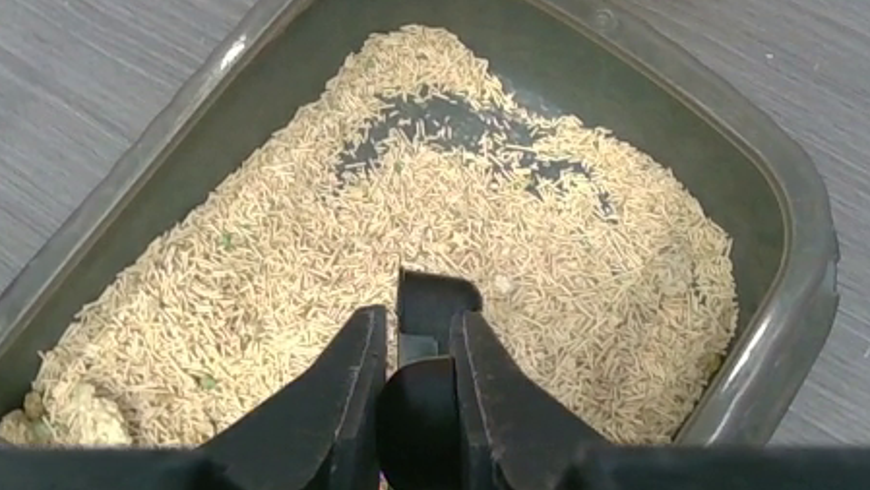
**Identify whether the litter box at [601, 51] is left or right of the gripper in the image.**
right

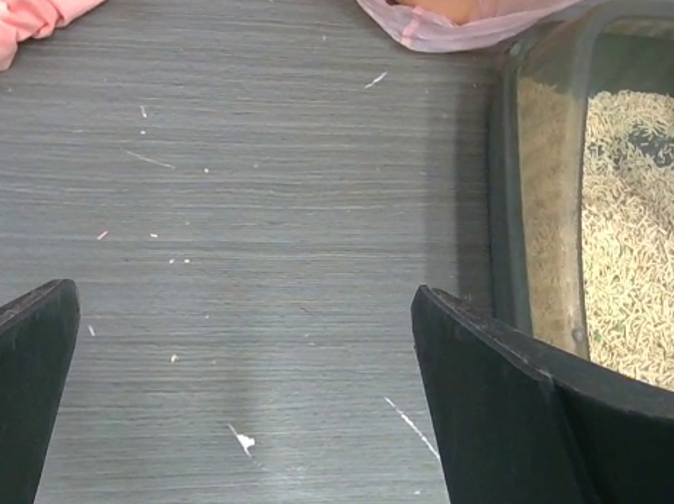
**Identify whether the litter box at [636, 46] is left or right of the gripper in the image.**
right

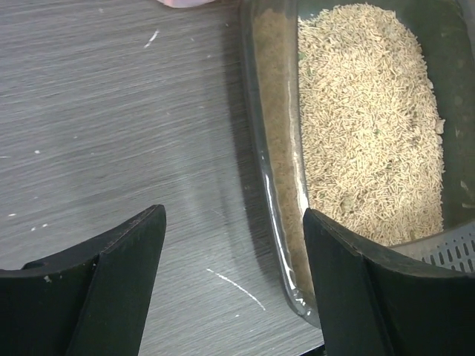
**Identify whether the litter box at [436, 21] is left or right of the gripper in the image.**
right

